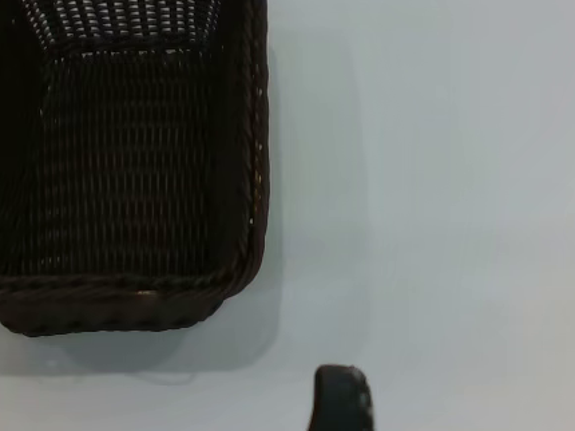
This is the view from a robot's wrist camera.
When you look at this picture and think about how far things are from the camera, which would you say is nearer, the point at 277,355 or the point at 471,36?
The point at 277,355.

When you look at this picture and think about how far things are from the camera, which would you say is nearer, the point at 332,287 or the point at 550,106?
The point at 332,287.

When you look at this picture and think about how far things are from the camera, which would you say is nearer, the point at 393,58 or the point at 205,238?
The point at 205,238.

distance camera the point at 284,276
About 21.1 inches.

